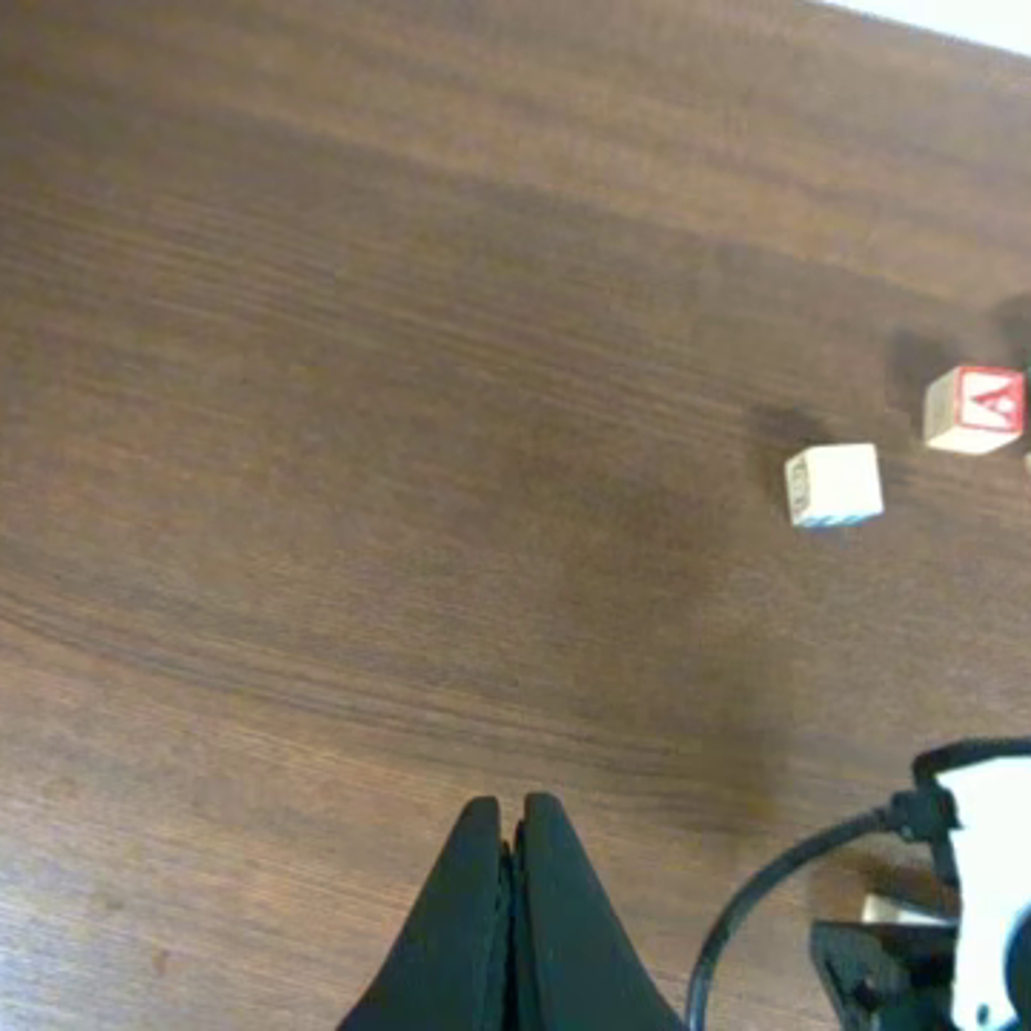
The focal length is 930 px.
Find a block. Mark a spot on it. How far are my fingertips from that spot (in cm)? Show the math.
Where the fingertips would meet: at (510, 846), depth ≈ 9.5 cm
Block: at (980, 396), depth ≈ 41.4 cm
Ahead = object depth − fingertip depth = 41.4 − 9.5 = 31.9 cm
Right of the fingertips ≈ 20.7 cm
Down from the fingertips ≈ -8.8 cm
Total distance = √(ahead² + right² + down²) = √(31.9² + 20.7² + (-8.8)²) = 39.0 cm
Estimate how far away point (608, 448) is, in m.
0.434
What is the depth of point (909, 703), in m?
0.419
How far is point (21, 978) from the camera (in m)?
0.380
